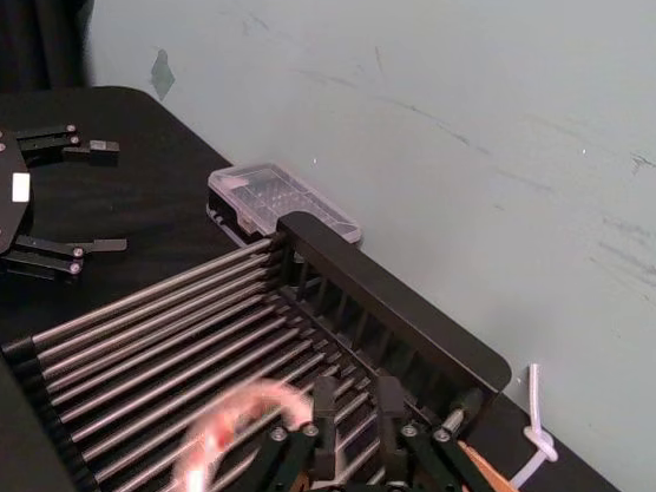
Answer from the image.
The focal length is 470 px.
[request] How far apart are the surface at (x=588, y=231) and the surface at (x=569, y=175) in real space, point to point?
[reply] Around 0.041 m, point to point.
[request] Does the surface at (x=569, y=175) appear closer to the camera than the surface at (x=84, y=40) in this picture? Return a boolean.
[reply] true
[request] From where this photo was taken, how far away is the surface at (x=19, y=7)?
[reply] Maybe 0.780 m.
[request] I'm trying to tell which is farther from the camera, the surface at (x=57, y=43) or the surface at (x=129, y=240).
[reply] The surface at (x=57, y=43) is the more distant one.
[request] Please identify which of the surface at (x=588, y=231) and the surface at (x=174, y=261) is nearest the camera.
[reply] It's the surface at (x=588, y=231).
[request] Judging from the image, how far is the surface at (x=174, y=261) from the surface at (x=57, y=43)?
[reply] Around 0.616 m, point to point.
